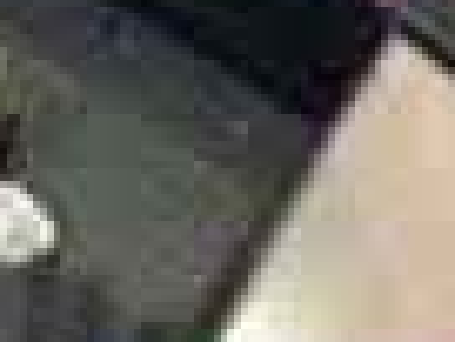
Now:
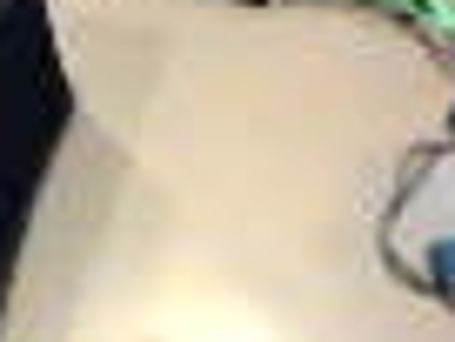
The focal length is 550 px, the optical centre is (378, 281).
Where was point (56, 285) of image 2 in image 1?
[265, 335]
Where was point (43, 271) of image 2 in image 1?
[254, 316]
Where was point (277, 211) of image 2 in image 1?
out of view
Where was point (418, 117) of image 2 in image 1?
out of view
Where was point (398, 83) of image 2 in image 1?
out of view
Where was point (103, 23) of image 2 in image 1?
hidden
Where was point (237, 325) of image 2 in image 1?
out of view
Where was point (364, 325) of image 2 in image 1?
out of view
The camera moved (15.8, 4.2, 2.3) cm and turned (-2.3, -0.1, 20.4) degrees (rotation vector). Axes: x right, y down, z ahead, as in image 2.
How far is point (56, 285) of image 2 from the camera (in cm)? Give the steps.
In image 1: (265, 335)
Lens distortion: too large to triangulate
Depth by eye ≈ 32.8 cm
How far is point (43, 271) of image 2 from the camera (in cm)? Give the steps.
In image 1: (254, 316)
Lens distortion: too large to triangulate
Depth by eye ≈ 32.7 cm
